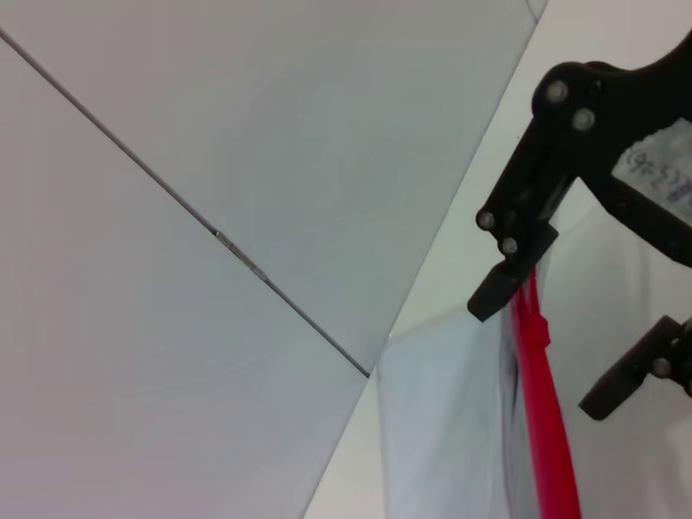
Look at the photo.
Q: How far does the surface at <652, 254> lie from the point of view of this shot?
A: Around 15.2 inches
Q: Can you tell if the surface at <587, 51> is closer to the camera than the surface at <492, 353>? Return a boolean.
A: False
Q: Of the surface at <416, 458> and the surface at <101, 72>, which lies nearer to the camera?
A: The surface at <101, 72>
Q: What distance separates the bag @ <443, 434> from the camera?
A: Around 15.5 inches
Q: If you stretched a string from the bag @ <443, 434> straight to the surface at <492, 353>, how long would it be?
A: Around 2.3 inches
Q: How far is the surface at <332, 408> from where the picture was taken?
A: Around 17.5 inches
